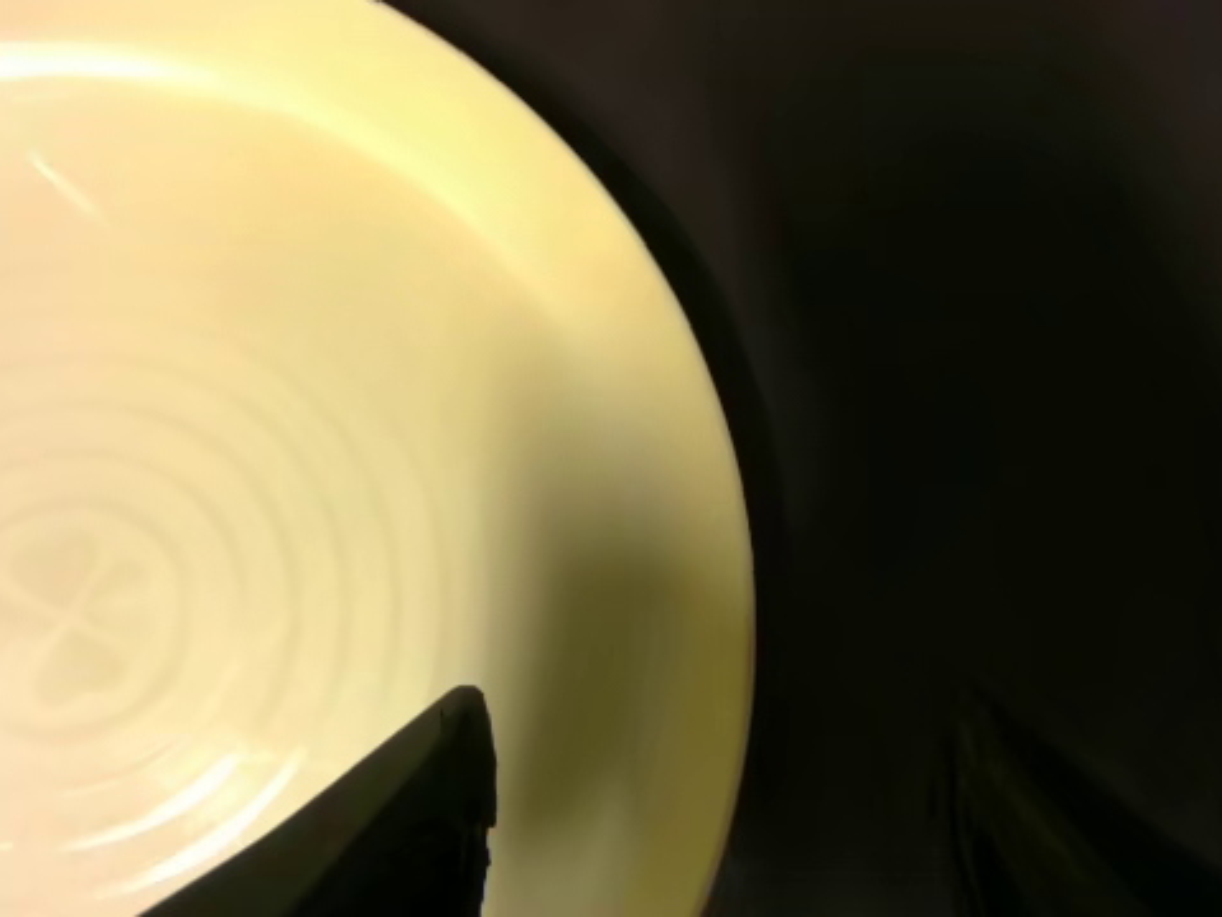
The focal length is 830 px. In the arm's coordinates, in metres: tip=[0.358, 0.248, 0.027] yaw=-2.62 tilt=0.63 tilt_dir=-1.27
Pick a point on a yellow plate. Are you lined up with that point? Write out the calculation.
Yellow plate: at (316, 480)
Going straight down, the gripper lands at: (668, 725)
Gap right in the image ≈ -0.053 m
Gap up in the image ≈ 0.035 m
Image right, in the arm's axes = (cos(yaw), sin(yaw)) = (cos(-2.62), sin(-2.62)) = (-0.867, -0.498)
Image up, in the arm's axes = (-sin(yaw), cos(yaw)) = (0.498, -0.867)
Move = gap right × image right + gap up × image up = -0.053 × (-0.867, -0.498) + 0.035 × (0.498, -0.867) = (0.063, -0.004) m
Goal = tip + move = (0.358, 0.248) + (0.063, -0.004) = (0.421, 0.244) m
Distance to move = √(0.063² + (-0.004)²) = 0.063 m
Lined up (within 0.02 m)? 0.063 ≥ 0.02, so no
